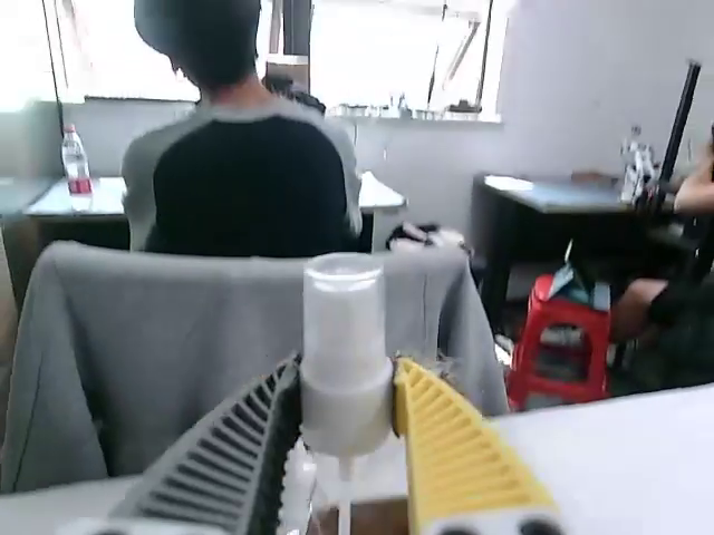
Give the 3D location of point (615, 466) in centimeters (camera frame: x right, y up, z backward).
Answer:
(26.5, -20.5, -52.2)

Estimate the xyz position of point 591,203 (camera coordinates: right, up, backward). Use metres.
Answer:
(0.811, 0.227, -1.759)

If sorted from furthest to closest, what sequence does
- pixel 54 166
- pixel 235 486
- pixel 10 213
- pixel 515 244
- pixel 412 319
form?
pixel 515 244 > pixel 54 166 > pixel 10 213 > pixel 412 319 > pixel 235 486

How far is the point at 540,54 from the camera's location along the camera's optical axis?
2.108 metres

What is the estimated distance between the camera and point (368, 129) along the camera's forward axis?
2.028m

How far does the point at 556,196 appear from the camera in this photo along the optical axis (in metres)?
1.837

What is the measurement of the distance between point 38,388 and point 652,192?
1827mm

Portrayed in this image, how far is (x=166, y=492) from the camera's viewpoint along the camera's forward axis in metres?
0.081

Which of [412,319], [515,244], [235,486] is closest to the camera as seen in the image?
[235,486]

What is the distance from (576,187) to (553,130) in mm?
368

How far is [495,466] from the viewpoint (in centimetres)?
8.9

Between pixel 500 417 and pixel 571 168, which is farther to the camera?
pixel 571 168

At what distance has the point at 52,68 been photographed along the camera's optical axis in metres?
1.636

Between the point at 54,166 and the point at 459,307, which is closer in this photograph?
the point at 459,307

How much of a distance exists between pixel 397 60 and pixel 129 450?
5.804ft

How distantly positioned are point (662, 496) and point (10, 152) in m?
1.642

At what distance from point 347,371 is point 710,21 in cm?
283.9

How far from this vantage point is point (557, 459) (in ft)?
1.735

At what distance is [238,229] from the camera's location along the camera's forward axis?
79.8 cm

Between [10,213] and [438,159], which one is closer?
[10,213]

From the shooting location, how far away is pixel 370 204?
5.083ft

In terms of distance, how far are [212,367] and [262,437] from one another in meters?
0.436

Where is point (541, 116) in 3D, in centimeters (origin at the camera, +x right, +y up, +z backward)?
(79.6, 66.2, -219.8)
